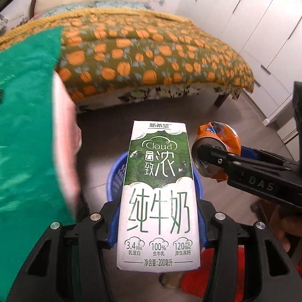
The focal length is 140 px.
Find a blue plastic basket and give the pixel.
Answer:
(116, 177)

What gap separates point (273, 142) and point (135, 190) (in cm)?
167.4

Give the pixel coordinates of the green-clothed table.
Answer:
(12, 144)

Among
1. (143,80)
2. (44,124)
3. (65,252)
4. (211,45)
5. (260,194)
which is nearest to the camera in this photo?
(65,252)

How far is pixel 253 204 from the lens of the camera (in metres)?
0.663

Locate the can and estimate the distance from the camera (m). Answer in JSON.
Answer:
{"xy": [230, 138], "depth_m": 0.168}

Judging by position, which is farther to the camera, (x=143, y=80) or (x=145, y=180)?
(x=143, y=80)

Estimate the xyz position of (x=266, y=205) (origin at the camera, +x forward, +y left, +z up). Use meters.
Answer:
(0.569, -0.656, -0.306)

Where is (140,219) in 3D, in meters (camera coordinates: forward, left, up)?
(0.075, 0.007, -0.039)

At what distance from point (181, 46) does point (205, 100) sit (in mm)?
689

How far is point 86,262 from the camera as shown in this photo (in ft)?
0.133

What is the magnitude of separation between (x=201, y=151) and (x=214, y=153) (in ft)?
0.060

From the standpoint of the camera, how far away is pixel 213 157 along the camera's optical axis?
0.141 metres

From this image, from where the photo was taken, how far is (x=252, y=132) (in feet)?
3.453

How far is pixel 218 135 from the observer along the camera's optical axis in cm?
17.7

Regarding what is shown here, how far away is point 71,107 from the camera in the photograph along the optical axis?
0.539 ft

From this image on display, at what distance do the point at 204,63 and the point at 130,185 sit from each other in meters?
0.607

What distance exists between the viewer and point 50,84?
150mm

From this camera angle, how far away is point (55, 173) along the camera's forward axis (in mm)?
95

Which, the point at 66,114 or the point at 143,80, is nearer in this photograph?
the point at 66,114
